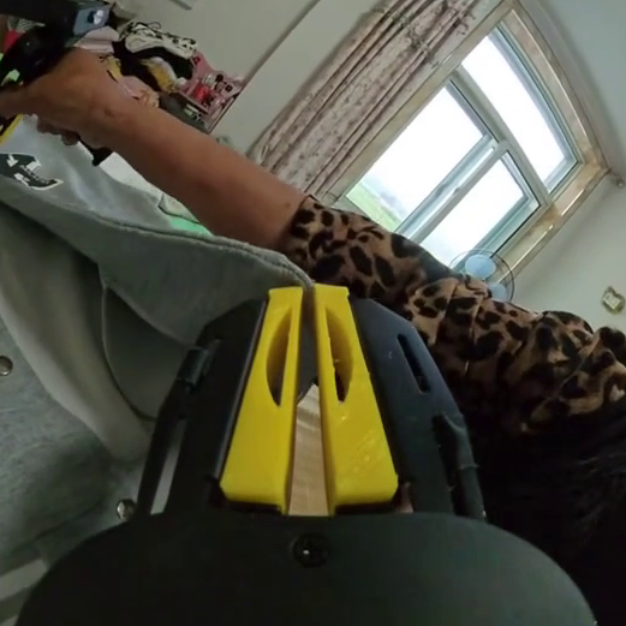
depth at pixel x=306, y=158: 7 feet
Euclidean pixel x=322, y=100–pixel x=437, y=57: 3 feet
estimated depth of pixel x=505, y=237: 10 feet
